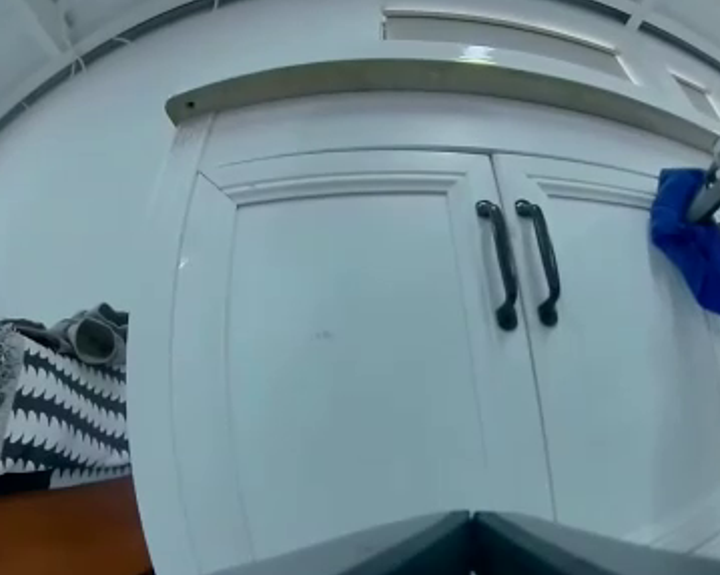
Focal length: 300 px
camera depth of the spot at pixel (x=313, y=155): 301mm
closer one (the spot at pixel (x=287, y=141), the spot at pixel (x=452, y=475)): the spot at pixel (x=452, y=475)
Distance (the spot at pixel (x=614, y=231), the spot at pixel (x=309, y=291)): 297mm
